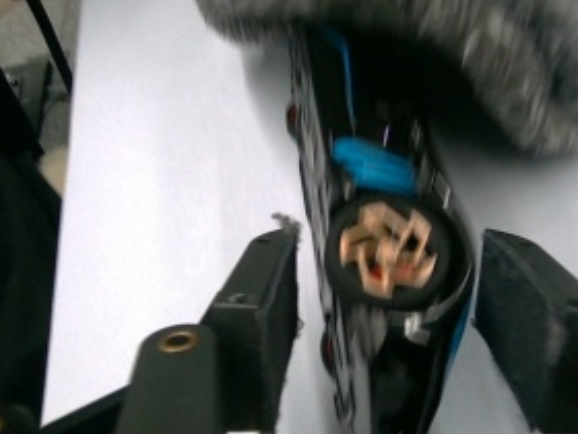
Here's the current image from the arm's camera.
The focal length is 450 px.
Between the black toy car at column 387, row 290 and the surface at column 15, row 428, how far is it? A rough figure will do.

48 mm

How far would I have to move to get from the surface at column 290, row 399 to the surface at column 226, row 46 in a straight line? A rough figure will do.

164 mm

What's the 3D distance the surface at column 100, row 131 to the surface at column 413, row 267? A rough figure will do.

176 mm

